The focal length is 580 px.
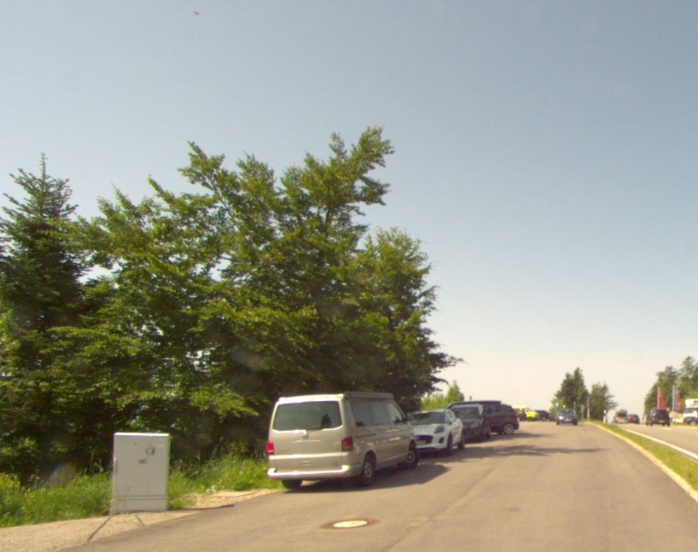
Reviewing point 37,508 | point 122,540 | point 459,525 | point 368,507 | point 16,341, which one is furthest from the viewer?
point 16,341

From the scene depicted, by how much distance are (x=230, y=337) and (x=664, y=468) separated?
1275 cm

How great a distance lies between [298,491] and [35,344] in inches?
290

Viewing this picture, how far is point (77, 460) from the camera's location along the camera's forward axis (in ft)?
61.1

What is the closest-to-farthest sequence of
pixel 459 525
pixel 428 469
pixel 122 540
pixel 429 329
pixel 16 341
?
pixel 459 525 < pixel 122 540 < pixel 428 469 < pixel 16 341 < pixel 429 329

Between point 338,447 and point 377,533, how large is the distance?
3.89 meters

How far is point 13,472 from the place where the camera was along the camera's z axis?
57.0ft

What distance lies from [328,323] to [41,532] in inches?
484

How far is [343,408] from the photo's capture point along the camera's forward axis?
39.0 ft

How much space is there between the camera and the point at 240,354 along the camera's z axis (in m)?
17.7

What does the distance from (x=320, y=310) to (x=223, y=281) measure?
2471 millimetres

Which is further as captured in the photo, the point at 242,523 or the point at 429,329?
the point at 429,329

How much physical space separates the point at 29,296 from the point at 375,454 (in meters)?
9.53

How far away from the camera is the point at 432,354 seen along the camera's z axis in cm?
2952

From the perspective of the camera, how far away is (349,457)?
11.6 metres

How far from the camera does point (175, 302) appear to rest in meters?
17.1

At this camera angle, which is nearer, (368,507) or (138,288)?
(368,507)

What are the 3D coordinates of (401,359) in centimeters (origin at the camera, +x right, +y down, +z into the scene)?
(214, 326, 2405)

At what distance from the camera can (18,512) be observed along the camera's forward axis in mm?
10580

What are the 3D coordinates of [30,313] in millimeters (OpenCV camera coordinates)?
(-7314, 1185, 17498)

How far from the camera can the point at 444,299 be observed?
2662cm

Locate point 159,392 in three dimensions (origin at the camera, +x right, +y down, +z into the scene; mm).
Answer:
(-4223, 2835, 15492)

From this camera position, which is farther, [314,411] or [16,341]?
[16,341]
